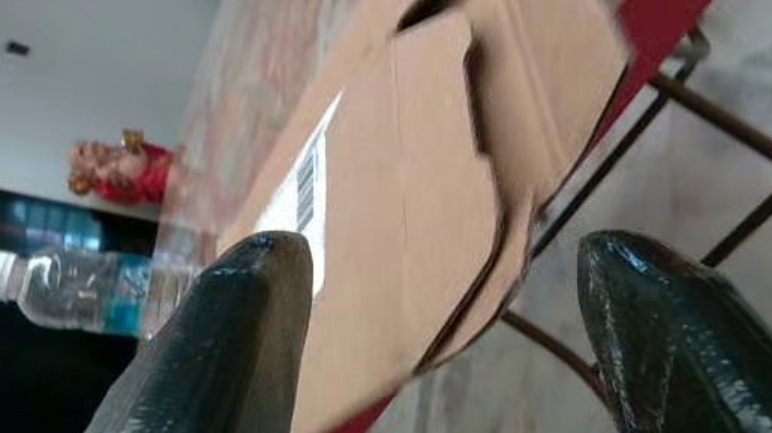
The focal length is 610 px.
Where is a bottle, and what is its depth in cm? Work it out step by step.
Pixel: (69, 288)
Endpoints: (57, 326), (66, 248)
Apparent size = sqrt((66 - 57)**2 + (326 - 248)**2) = 79 px
Actual size ~ 4.9 cm
Depth = focal length * actual size / apparent size = 610 * 4.9 / 79 = 37.8 cm
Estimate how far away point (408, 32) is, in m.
0.187
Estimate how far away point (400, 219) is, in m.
0.148
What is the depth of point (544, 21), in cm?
12.3
